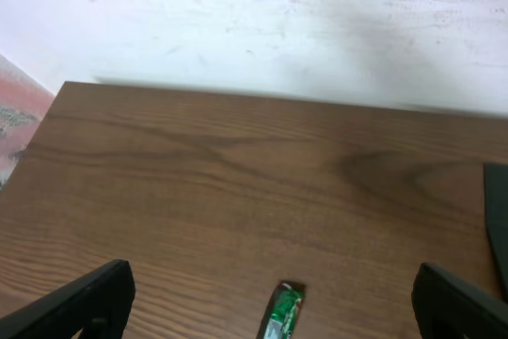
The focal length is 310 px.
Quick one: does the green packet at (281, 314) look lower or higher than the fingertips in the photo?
The green packet at (281, 314) is lower in the photo.

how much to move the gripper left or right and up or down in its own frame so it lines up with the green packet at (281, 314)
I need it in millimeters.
Shift 12 mm right and 207 mm down.

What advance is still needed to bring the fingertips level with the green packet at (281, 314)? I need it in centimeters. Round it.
Approximately 15 cm.

